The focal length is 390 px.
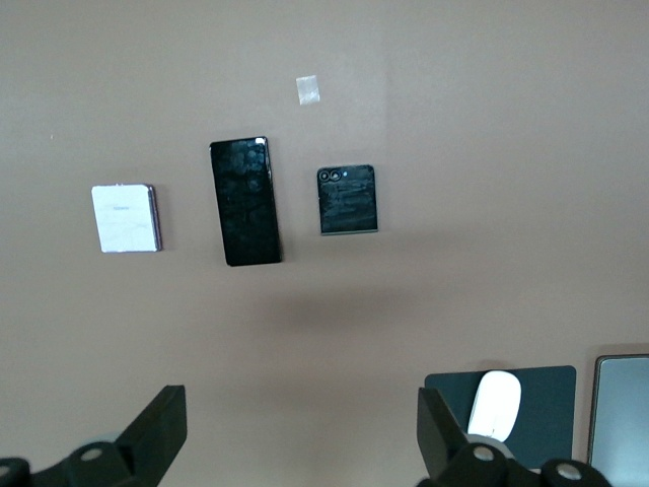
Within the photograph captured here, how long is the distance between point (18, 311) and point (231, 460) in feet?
1.198

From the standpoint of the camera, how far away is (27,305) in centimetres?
53.3

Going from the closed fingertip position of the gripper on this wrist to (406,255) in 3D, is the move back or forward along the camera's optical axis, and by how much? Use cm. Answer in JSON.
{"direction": "forward", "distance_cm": 33.7}

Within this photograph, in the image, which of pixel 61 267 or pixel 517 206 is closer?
pixel 517 206

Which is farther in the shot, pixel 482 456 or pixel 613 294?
pixel 613 294

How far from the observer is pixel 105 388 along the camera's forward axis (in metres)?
0.558

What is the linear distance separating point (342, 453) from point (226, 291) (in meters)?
0.291

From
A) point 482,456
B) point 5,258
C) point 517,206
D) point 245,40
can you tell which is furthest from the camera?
point 5,258

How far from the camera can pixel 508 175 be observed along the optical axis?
47.4cm

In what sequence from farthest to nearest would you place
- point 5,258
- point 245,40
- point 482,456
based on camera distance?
point 5,258 → point 245,40 → point 482,456

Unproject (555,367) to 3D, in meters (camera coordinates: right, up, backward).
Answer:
(0.308, -0.162, -0.528)

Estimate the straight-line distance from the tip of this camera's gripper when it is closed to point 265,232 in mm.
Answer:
346

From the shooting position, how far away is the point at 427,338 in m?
0.526

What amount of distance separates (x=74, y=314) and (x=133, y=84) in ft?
1.034

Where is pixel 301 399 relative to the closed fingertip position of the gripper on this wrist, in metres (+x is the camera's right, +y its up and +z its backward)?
(-0.026, -0.151, -0.389)

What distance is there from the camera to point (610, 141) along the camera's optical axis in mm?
461

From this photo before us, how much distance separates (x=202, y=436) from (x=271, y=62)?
1.704ft

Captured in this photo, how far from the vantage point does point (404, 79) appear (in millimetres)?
453

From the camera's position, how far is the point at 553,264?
49.8 centimetres

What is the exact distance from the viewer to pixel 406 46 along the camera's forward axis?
44.4 cm

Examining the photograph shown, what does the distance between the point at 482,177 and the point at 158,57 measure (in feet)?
1.341

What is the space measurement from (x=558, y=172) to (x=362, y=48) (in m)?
0.277

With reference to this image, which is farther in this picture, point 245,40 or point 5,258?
point 5,258

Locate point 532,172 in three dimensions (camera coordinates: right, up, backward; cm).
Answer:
(24.8, 9.1, -47.3)

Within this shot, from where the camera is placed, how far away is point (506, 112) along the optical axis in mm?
458

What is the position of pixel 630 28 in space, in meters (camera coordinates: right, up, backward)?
(0.335, 0.242, -0.433)

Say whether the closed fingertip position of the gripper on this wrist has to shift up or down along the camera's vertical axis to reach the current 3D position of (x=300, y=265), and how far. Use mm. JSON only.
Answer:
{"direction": "up", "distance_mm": 40}
